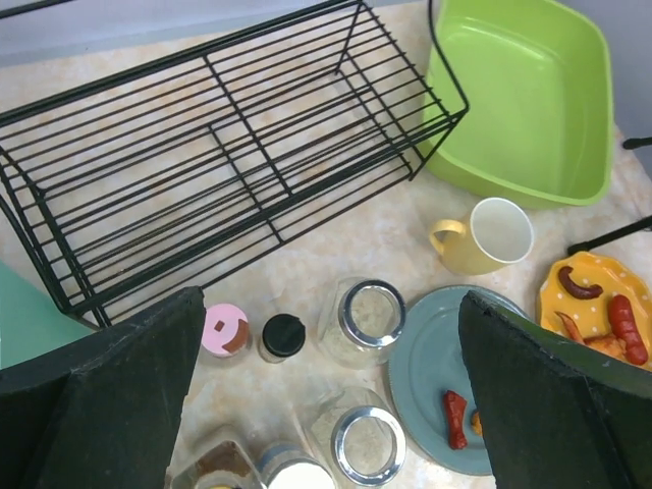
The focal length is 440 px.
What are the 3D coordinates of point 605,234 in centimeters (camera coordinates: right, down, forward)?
(38.7, -1.3, 60.3)

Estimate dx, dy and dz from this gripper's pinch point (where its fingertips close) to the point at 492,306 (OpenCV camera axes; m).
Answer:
(0.047, -0.002, -0.025)

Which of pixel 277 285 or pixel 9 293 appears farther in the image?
pixel 277 285

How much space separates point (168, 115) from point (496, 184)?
435mm

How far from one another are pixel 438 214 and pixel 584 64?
14.53 inches

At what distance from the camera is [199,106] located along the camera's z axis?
1.942 ft

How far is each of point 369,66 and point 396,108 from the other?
7.8 centimetres

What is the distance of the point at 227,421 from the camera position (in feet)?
1.565

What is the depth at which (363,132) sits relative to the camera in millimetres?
623

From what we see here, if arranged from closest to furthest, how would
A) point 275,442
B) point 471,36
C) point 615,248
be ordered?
point 275,442
point 615,248
point 471,36

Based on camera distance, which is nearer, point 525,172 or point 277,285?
point 277,285

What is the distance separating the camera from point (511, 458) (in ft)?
0.345

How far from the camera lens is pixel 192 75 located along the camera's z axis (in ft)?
1.985

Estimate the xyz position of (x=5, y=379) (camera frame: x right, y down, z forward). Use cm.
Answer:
(-5.4, 2.3, 7.4)

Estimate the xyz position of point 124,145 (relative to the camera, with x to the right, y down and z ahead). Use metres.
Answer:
(-0.254, -0.125, 0.553)

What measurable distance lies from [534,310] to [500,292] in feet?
0.168

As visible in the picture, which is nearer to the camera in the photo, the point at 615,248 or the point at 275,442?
the point at 275,442

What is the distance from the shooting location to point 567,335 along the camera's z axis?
573 millimetres

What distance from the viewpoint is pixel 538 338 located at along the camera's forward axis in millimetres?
99

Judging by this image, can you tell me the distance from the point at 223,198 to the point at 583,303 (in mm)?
505

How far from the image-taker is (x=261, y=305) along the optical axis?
52.3 centimetres

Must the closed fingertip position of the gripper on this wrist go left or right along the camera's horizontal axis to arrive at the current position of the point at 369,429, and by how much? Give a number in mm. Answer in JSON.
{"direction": "right", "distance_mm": 39}

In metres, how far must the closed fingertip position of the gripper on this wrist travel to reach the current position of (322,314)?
0.349

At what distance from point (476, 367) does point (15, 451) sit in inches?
4.42

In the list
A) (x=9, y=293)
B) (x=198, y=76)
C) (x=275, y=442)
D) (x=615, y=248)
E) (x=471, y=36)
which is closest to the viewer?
(x=9, y=293)

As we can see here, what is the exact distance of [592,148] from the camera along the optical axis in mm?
644

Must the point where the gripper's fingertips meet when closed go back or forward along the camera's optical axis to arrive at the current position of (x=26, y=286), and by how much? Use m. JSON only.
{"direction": "forward", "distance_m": 0.143}
